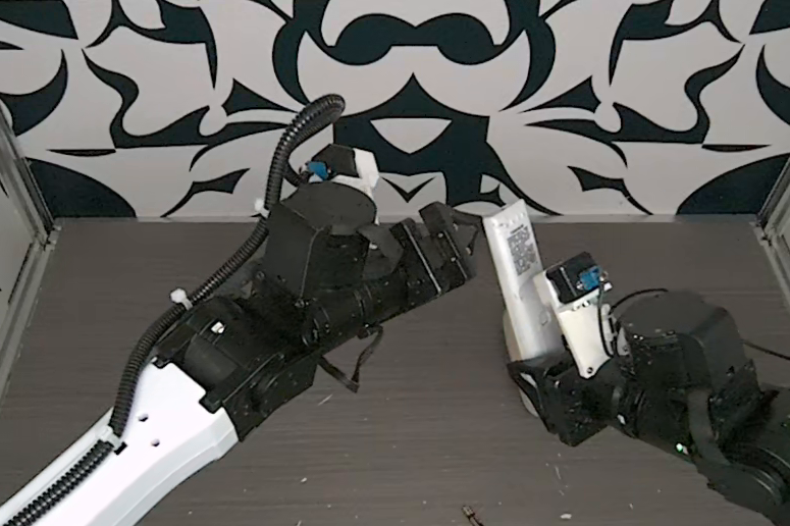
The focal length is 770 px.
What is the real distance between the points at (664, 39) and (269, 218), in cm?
76.6
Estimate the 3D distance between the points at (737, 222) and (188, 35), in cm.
89.6
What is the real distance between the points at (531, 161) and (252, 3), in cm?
47.8
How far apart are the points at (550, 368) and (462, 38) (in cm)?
58.4
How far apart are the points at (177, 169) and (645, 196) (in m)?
0.745
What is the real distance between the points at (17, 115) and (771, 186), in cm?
115.9
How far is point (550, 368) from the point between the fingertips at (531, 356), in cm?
9.1
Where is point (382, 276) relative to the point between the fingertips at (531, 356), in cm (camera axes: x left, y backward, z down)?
13.9, 12.9, -7.0
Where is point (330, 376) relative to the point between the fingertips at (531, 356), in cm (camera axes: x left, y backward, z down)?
17.7, 14.3, 0.5
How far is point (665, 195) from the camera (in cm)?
124.7
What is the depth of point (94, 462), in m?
0.440
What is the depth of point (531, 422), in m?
0.999
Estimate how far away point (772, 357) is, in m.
0.596
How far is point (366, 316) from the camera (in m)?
0.571
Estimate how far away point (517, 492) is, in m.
0.942
